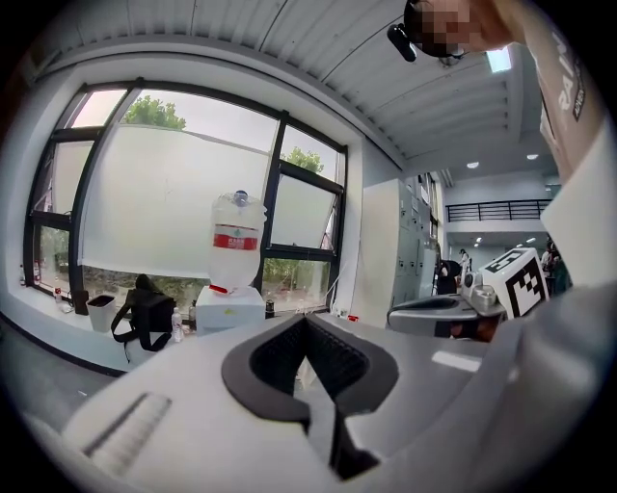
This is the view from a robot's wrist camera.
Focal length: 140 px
The point at column 406, row 178: more than 100 centimetres from the lens or not? (yes/no)
=> yes
The point at column 240, row 186: more than 200 centimetres from the lens or not? (yes/no)
=> no
The point at column 385, row 250: more than 62 centimetres from the lens or not? (yes/no)
=> yes
